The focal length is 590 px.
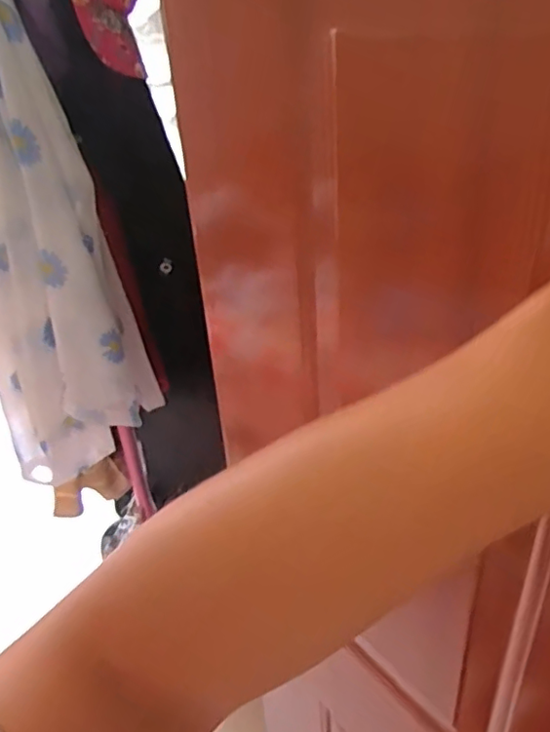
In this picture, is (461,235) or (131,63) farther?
(131,63)

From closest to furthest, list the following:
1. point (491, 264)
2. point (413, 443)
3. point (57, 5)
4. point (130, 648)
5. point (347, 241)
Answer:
point (413, 443) < point (130, 648) < point (491, 264) < point (347, 241) < point (57, 5)

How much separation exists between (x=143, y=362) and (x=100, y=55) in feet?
1.454

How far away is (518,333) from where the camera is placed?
20.1cm

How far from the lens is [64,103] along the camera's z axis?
0.795 metres

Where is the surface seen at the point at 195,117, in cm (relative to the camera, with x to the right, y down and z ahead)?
(-6.1, -19.0, 44.7)

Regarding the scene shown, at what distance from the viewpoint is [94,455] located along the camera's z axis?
100.2cm

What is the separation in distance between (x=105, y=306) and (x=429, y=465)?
2.358 feet

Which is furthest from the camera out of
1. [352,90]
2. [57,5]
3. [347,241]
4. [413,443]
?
[57,5]

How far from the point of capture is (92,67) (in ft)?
2.715

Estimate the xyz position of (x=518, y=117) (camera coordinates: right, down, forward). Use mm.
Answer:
(100, -103, 245)

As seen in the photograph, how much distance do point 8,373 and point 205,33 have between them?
631 mm

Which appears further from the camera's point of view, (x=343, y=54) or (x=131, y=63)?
(x=131, y=63)

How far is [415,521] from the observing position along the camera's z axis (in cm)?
21.8

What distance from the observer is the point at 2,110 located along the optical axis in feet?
2.326

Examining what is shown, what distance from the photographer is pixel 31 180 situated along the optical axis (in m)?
0.748

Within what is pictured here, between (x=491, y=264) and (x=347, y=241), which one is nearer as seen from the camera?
(x=491, y=264)

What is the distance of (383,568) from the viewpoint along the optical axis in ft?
0.739

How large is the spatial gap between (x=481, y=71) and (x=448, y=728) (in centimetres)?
48.4

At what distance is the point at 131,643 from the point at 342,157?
0.870 ft

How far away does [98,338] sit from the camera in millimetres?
858

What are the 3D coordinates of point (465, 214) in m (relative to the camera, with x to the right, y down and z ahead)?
(0.089, -0.071, 0.278)

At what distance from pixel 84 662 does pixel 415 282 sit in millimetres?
238
